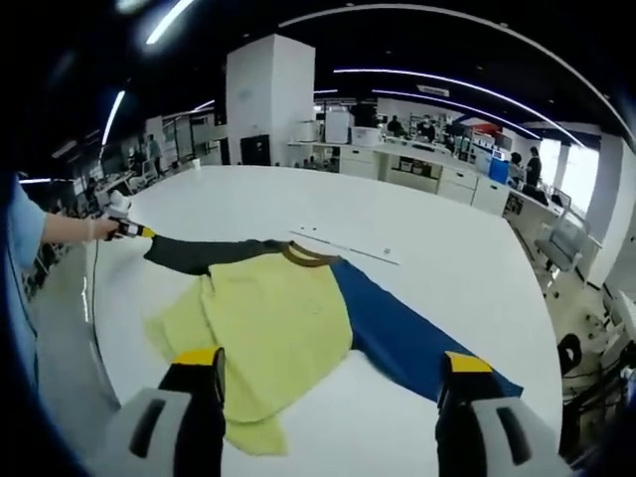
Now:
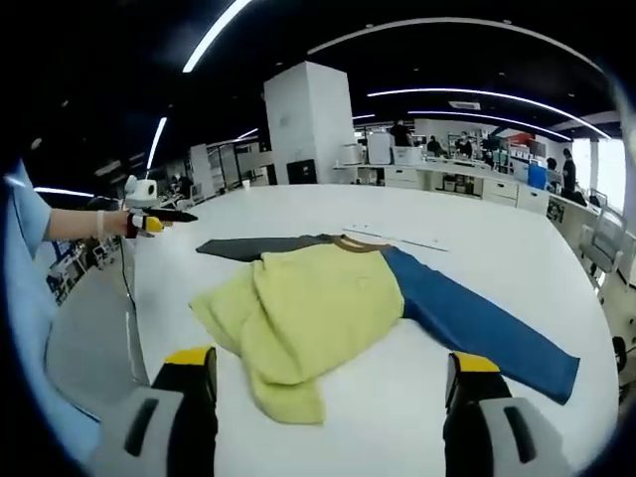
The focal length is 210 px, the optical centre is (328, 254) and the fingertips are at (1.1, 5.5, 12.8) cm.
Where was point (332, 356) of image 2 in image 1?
[283, 393]
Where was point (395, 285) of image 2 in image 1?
[344, 310]
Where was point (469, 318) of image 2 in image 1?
[418, 349]
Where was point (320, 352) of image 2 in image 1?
[271, 388]
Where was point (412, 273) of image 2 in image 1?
[362, 295]
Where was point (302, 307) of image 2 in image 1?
[252, 338]
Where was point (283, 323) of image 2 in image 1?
[235, 358]
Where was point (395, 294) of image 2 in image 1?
[344, 321]
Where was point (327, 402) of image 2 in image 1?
[285, 436]
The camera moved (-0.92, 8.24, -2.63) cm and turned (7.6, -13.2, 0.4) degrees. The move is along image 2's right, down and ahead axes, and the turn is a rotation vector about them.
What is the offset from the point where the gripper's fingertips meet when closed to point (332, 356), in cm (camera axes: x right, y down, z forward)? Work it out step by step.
Match in image 1: (283, 393)
Lens distortion: too large to triangulate
Estimated depth ≈ 22.4 cm
Right of the camera ≈ 0.4 cm
Down from the camera ≈ 11.9 cm
Offset = (right, down, depth) − fingertips = (0.4, 11.9, 22.4) − (1.1, 5.5, 12.8) = (-0.7, 6.4, 9.6) cm
If I closed now, would that point be between the fingertips? no
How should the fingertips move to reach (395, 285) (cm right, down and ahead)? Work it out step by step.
Match in image 1: (344, 310)
Lens distortion: small
Corrected for the turn = (344, 310) rotated by (-7.6, 13.2, -0.4) degrees = (397, 344)
Disparity in y = 344 − 285 = 59 px
Pixels from centre = 344 − 254 = 90 px
Depth = (focal length × move down − pixels from centre × move ahead) / disparity = (210 × 8.24 − 90 × (-2.63)) / 59 = (1730.4 − (-236.7)) / 59 = 1967.1 / 59 = 33.3 cm
Right of the camera ≈ 11.0 cm
Down from the camera ≈ 5.2 cm
Offset = (right, down, depth) − fingertips = (11.0, 5.2, 33.3) − (1.1, 5.5, 12.8) = (9.9, -0.3, 20.5) cm
If I closed now, would that point be between the fingertips? no
